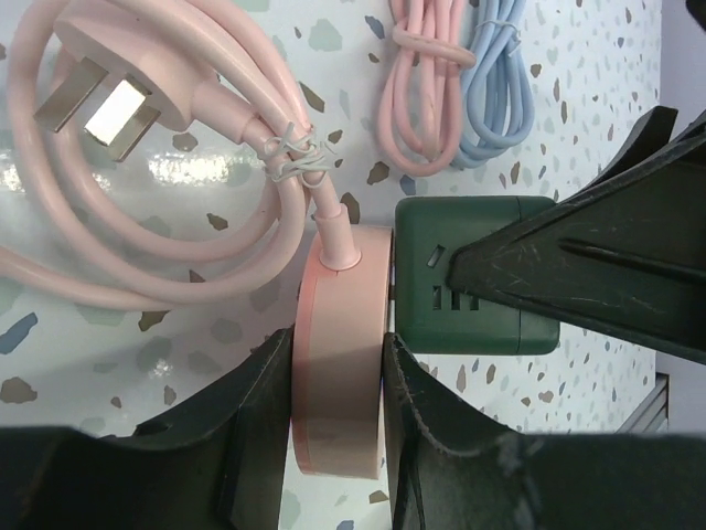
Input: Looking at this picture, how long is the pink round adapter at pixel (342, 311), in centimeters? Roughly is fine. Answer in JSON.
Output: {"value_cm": 7}
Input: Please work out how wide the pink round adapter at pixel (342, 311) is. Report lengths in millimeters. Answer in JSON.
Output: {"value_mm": 27}
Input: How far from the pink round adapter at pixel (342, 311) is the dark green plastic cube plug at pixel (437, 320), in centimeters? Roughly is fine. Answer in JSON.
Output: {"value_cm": 4}
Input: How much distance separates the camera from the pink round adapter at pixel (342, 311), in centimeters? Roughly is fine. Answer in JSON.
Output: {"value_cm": 13}
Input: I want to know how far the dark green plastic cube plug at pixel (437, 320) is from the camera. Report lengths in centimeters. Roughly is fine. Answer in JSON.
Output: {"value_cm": 15}
